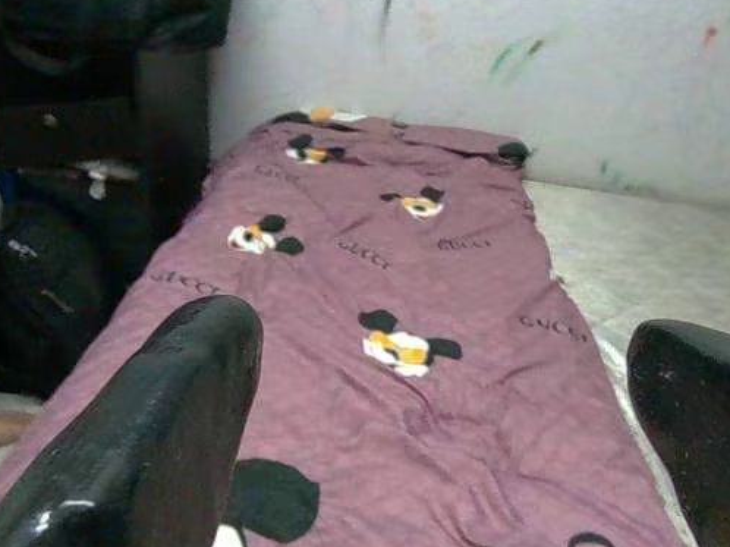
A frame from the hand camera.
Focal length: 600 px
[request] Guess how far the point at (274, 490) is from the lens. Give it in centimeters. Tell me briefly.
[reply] It's roughly 54.0 cm from the lens.
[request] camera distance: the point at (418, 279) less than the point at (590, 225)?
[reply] yes
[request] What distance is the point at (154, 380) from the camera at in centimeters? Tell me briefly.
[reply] Approximately 7.2 cm.
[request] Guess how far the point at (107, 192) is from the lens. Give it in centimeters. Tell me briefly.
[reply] Around 121.6 cm.
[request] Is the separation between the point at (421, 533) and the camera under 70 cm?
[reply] yes
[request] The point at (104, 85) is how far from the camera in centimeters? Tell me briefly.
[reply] Roughly 110.5 cm.
